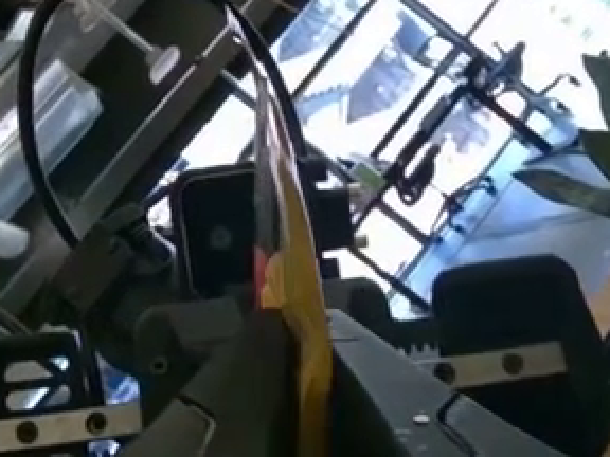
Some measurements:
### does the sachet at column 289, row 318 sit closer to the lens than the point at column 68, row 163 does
Yep

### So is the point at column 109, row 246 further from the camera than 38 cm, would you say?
Nope

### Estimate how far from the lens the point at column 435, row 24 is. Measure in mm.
4246 mm

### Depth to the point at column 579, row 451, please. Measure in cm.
20.4 cm

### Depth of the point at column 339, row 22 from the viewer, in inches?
169.1 in

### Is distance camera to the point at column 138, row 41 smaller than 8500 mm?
Yep

